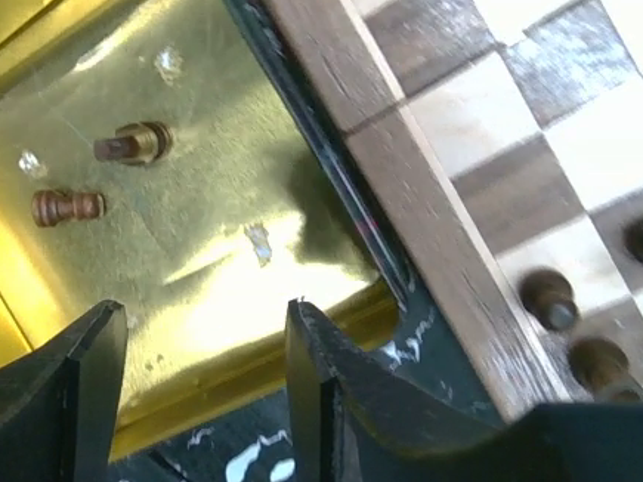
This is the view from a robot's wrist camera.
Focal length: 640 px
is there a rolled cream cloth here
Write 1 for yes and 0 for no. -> 0
